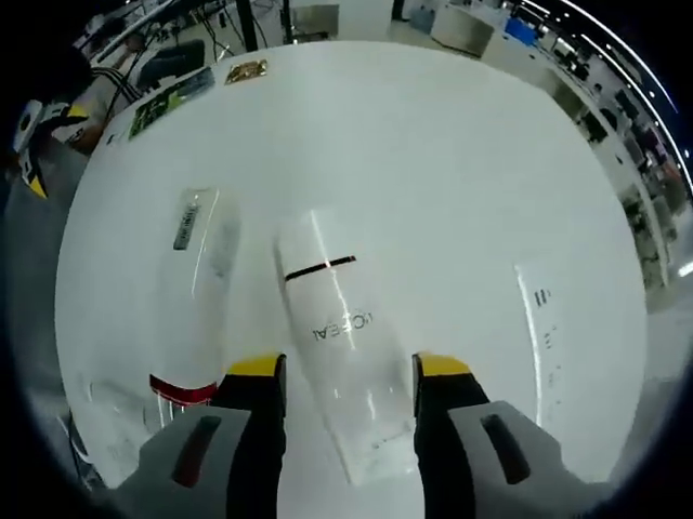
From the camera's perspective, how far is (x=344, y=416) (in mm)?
124

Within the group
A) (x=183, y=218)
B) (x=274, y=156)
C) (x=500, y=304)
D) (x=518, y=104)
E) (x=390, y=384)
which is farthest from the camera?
(x=518, y=104)

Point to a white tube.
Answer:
[541,335]

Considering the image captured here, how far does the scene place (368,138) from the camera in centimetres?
19.3

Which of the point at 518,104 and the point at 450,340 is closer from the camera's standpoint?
the point at 450,340

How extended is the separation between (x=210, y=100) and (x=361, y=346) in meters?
0.333

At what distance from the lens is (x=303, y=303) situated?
14.5 cm

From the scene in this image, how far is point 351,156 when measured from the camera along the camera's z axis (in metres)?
0.185

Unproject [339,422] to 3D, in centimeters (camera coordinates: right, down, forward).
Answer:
(-0.6, 11.0, 12.2)

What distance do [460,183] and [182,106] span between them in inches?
14.47

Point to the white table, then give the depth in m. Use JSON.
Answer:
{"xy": [455, 162], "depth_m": 0.193}

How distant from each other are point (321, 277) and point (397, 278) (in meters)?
0.052

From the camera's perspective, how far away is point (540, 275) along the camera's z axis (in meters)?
0.164

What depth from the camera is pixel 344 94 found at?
8.49 inches

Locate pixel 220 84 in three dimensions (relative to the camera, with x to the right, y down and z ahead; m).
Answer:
(-0.183, -0.245, 0.221)

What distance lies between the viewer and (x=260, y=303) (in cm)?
14.3

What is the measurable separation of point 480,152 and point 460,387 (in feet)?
0.765

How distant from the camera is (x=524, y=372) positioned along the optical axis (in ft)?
0.443

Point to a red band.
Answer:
[184, 393]

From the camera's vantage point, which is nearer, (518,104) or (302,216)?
(302,216)
